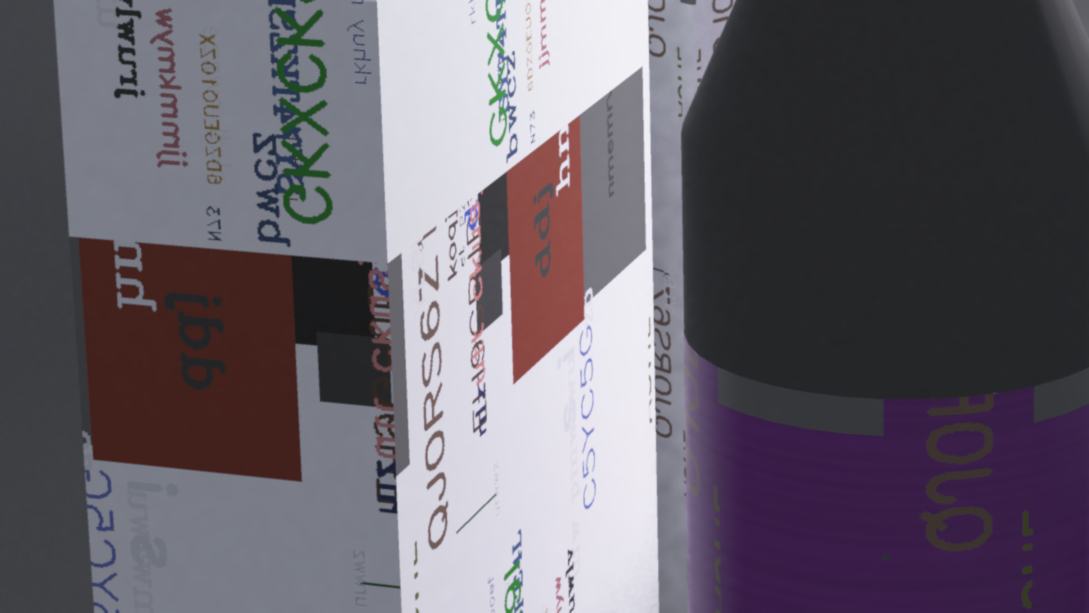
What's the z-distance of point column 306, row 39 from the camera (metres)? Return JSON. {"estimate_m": 0.687}
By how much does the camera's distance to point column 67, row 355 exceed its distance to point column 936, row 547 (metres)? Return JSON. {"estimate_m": 0.496}
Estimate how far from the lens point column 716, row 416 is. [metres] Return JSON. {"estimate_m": 0.668}
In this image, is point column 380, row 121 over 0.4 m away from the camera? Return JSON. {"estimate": true}
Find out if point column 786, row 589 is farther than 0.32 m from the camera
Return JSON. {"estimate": true}
